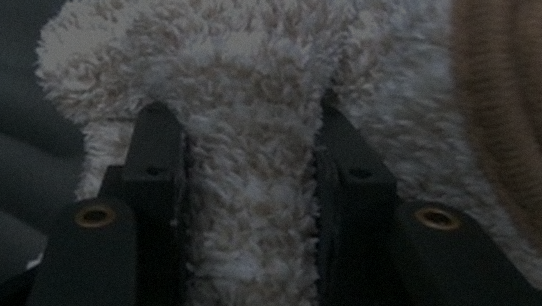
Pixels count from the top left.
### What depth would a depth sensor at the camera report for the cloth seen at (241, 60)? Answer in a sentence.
It's about 9.0 cm away.

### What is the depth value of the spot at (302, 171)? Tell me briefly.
Depth: 9.1 cm.

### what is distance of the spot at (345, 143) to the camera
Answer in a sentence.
The spot at (345, 143) sits about 8.9 cm away.

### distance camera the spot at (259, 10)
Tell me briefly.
Around 9.4 cm.

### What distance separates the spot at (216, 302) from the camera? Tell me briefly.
Maybe 8.3 cm.

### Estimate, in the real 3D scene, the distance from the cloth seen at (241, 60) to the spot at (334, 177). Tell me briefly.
About 2.7 cm apart.

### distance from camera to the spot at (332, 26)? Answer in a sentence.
The camera is 10.0 cm from the spot at (332, 26).

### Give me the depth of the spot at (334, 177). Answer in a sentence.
It's about 8.3 cm away.

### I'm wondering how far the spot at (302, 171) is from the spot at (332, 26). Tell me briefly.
Roughly 3.1 cm in a straight line.

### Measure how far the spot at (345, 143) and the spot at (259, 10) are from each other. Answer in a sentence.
They're about 3.0 cm apart.

